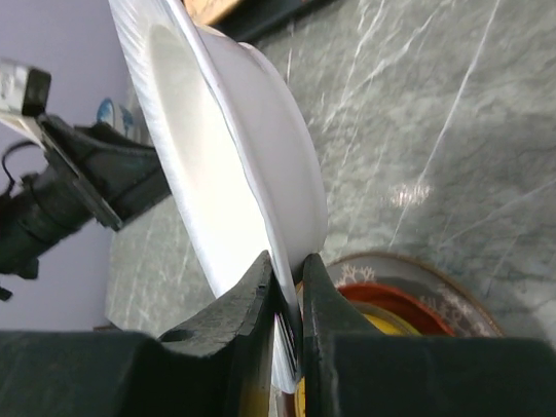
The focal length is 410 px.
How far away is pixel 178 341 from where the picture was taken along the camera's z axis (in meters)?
0.072

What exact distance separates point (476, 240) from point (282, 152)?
0.168 metres

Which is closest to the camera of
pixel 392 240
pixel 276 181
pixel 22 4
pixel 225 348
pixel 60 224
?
pixel 225 348

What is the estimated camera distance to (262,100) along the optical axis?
0.440 feet

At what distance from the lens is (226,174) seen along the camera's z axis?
220 mm

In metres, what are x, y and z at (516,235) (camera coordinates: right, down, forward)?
(0.138, 0.016, 0.223)

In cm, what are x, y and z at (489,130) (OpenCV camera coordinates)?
(13.1, -4.8, 24.1)

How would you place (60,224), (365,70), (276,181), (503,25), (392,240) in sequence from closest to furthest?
(276,181)
(503,25)
(392,240)
(365,70)
(60,224)

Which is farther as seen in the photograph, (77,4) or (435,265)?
(77,4)

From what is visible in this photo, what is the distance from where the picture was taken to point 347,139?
0.334 metres

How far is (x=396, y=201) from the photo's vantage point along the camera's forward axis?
0.290 meters

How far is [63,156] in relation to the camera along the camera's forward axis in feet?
1.017

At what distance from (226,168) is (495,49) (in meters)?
0.182

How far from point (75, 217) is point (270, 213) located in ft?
0.988

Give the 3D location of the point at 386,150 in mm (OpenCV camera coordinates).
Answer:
(83, -44, 301)

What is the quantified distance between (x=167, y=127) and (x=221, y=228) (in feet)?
0.205

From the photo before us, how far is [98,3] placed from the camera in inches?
31.82

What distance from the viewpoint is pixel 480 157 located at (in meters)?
0.244

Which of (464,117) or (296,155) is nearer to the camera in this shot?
(296,155)

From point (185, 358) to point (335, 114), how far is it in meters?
0.324

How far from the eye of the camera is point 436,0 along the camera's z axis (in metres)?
0.278

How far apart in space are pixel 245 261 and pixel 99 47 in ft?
2.507

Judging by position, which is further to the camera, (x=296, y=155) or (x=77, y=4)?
(x=77, y=4)
